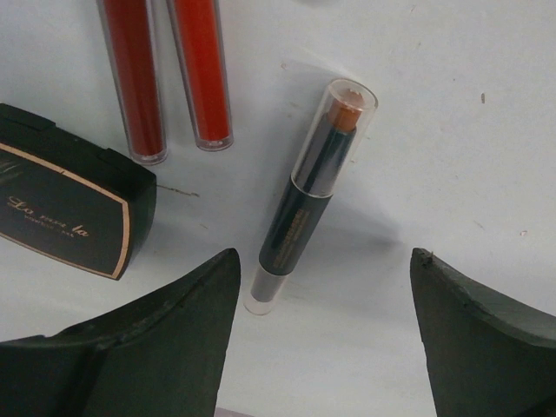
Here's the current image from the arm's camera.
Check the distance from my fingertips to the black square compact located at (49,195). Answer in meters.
0.11 m, roughly.

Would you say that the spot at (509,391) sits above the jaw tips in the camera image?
No.

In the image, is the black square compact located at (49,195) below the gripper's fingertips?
No.

